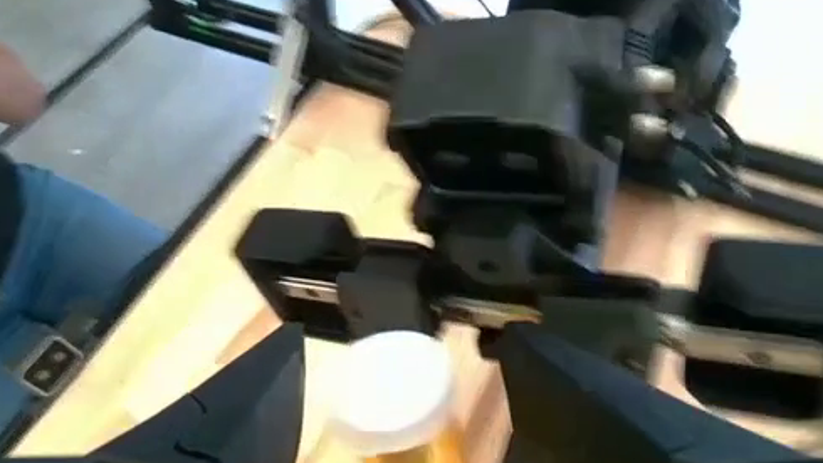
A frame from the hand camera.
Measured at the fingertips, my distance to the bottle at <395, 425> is 1.6 cm.
